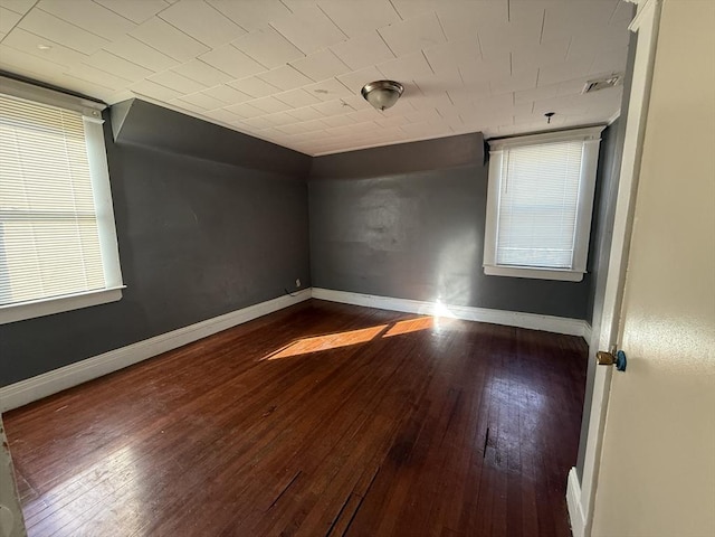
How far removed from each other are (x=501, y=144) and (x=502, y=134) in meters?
0.13

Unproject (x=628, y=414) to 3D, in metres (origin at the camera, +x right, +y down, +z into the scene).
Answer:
(0.81, 0.43, 0.87)

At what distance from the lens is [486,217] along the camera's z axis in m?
3.79

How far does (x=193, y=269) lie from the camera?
3426 mm

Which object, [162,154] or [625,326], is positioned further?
[162,154]

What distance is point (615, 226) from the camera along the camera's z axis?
112 cm

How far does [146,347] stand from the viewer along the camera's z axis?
2982 mm

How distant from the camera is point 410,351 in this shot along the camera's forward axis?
10.3 feet

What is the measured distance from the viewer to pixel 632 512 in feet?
2.56

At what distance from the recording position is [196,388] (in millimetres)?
2469

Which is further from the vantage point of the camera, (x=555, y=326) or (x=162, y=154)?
(x=555, y=326)

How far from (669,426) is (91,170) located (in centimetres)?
376

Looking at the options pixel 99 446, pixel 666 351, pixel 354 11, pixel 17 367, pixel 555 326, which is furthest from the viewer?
pixel 555 326

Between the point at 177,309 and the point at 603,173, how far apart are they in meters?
4.87

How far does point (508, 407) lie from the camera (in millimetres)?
2197

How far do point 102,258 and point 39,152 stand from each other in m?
0.91

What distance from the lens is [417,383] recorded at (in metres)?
2.53

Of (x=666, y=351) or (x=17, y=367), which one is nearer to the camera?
(x=666, y=351)

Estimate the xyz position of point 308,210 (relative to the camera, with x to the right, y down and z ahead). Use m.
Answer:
(-0.85, -1.01, 5.14)

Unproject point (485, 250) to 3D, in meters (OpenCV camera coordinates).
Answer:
(1.68, -0.24, 3.84)

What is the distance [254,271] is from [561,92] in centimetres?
391

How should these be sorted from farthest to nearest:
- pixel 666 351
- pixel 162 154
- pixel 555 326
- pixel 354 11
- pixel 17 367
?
1. pixel 555 326
2. pixel 162 154
3. pixel 17 367
4. pixel 354 11
5. pixel 666 351

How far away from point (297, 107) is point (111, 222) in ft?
6.53
